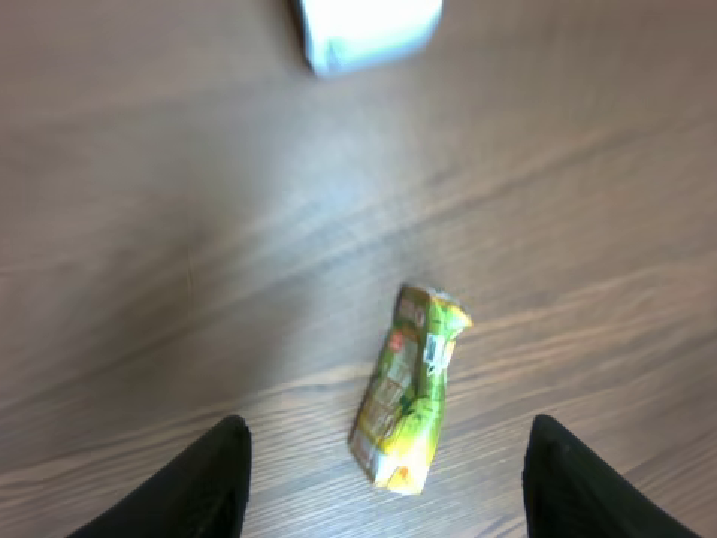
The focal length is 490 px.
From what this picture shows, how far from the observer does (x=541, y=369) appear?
39.2 centimetres

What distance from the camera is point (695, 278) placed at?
41.4 cm

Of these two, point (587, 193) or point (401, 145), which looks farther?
point (587, 193)

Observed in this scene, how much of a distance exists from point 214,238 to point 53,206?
0.10m

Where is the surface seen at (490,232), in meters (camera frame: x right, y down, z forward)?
(0.104, -0.029, 0.377)

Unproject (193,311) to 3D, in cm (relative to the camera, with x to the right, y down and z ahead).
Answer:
(-11.4, 3.0, 34.3)

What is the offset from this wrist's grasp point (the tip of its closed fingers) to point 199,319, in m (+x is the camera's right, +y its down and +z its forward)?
(-0.114, 0.001, 0.248)

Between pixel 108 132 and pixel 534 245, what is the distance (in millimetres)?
320

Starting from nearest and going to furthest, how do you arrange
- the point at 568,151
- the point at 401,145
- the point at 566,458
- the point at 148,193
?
1. the point at 566,458
2. the point at 148,193
3. the point at 401,145
4. the point at 568,151

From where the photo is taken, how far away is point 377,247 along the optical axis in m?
0.36

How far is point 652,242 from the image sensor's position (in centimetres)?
40.4

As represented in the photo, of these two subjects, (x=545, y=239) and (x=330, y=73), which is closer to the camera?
(x=330, y=73)

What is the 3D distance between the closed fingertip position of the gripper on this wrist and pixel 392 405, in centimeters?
24.0

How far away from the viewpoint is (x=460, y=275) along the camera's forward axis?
0.38m

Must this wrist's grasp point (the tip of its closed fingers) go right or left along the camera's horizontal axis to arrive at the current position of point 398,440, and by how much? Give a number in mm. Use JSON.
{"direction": "right", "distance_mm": 23}

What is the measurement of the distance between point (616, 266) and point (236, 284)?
1.011ft

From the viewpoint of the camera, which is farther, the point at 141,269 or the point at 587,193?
the point at 587,193

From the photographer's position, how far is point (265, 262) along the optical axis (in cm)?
34.9

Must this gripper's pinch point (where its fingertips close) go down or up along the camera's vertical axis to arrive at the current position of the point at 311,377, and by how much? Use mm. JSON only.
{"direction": "down", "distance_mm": 46}

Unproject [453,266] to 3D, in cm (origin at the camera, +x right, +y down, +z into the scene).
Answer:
(7.4, -0.2, 37.4)

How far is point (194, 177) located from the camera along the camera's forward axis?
1.108 feet

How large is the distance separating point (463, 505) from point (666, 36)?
426 mm

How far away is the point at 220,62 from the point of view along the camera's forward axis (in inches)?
13.25

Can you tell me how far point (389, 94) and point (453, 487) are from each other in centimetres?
31.0

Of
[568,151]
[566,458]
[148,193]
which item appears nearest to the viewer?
[566,458]

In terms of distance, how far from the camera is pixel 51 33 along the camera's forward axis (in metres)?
0.32

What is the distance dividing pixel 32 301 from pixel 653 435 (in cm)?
50.0
